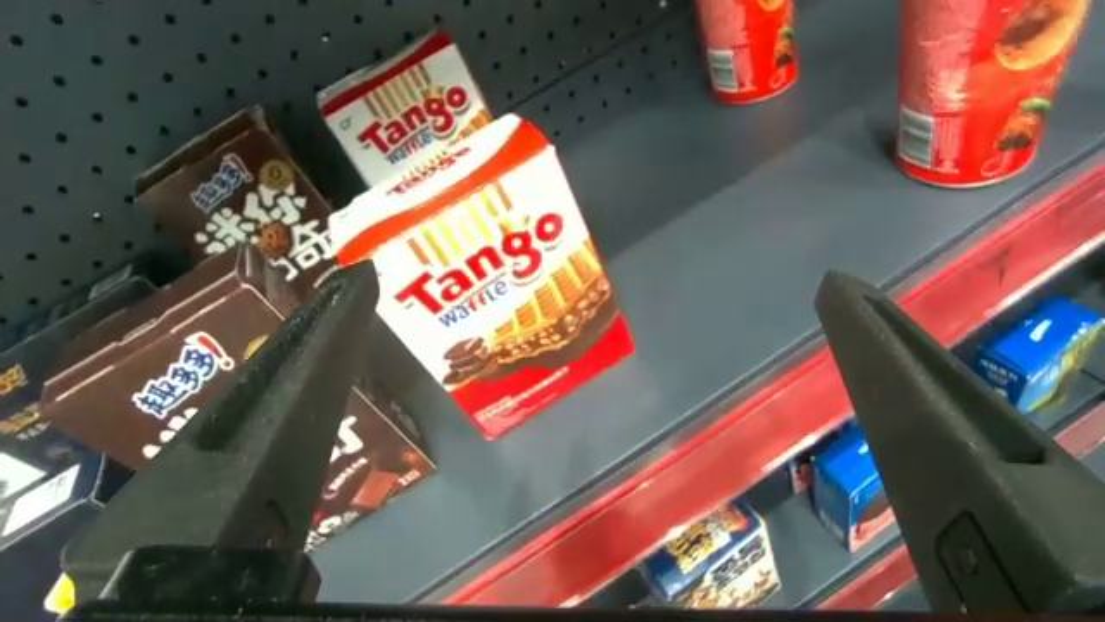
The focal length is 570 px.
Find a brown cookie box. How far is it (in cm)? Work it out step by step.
Location: (228, 192)
Endpoints: (193, 256), (304, 178)
Apparent size = sqrt((304 - 193)**2 + (256 - 178)**2) = 136 px
Actual size ~ 8.9 cm
Depth = focal length * actual size / apparent size = 570 * 8.9 / 136 = 37.3 cm
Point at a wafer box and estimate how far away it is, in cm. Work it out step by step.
Location: (501, 310)
Endpoints: (397, 336), (583, 219)
Apparent size = sqrt((583 - 397)**2 + (336 - 219)**2) = 220 px
Actual size ~ 9.6 cm
Depth = focal length * actual size / apparent size = 570 * 9.6 / 220 = 24.9 cm
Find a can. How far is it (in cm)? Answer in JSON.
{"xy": [988, 49], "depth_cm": 26.7}
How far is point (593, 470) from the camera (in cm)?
28.4
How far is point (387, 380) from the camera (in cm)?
37.4
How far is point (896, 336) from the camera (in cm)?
9.7
